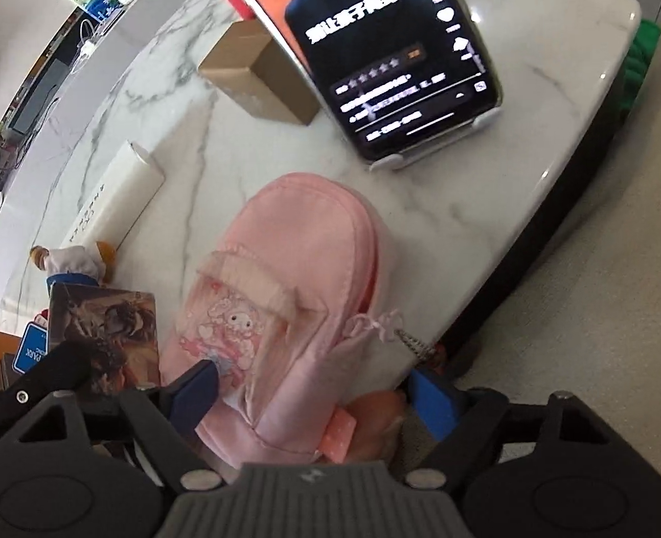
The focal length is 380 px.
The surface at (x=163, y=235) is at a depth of 26.4 cm.
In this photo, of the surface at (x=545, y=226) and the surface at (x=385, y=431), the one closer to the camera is the surface at (x=385, y=431).
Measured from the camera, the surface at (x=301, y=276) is 13.2 cm away.
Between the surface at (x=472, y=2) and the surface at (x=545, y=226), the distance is 15.8 cm.
